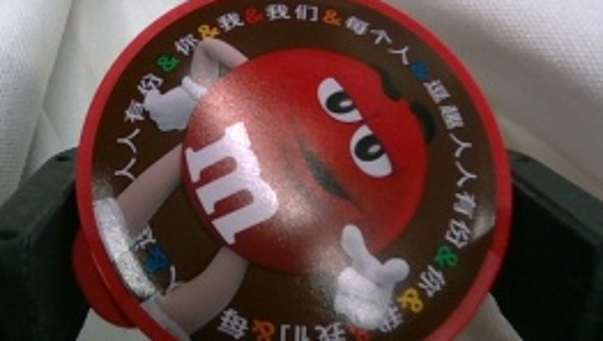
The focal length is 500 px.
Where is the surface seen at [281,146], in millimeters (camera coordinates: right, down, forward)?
(-3, -3, 71)

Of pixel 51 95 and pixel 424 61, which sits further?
pixel 51 95

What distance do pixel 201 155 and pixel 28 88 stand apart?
7.1 cm

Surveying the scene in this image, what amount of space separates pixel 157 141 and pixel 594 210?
6.1 centimetres

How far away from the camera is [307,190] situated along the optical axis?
0.070 m

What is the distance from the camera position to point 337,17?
0.081m

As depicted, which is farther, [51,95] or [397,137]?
[51,95]

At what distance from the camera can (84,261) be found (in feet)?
0.210

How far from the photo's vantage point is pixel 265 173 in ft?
0.228

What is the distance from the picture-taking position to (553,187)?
0.078 m

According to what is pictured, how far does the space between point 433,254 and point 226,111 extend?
35 millimetres

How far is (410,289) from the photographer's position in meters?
0.069

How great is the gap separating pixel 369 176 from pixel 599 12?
5.8cm

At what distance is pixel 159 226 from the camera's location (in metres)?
0.066

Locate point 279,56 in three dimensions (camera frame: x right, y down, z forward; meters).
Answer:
(-0.003, -0.017, 0.076)

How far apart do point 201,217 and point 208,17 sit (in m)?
0.033

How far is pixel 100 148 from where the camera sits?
70 mm

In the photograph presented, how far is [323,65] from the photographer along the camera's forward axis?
7.6 centimetres

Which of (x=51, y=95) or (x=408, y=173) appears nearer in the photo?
(x=408, y=173)

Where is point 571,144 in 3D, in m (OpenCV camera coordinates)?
(0.054, -0.006, 0.106)

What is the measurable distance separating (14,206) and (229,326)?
34mm
